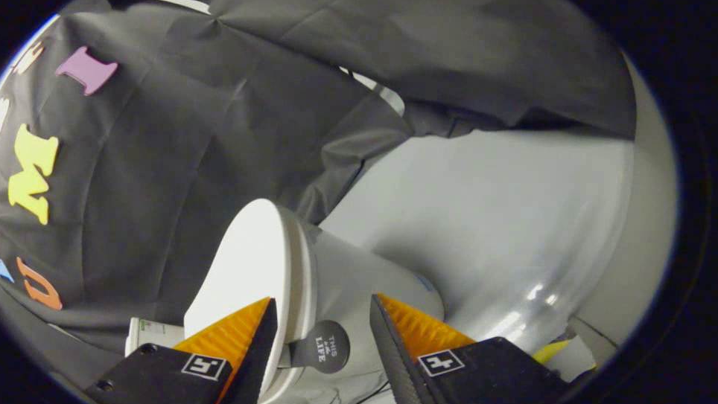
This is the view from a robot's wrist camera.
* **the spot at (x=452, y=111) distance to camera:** 63.2 centimeters
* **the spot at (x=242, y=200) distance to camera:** 92.2 centimeters
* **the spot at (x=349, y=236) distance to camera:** 90.8 centimeters
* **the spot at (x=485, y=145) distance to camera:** 60.3 centimeters
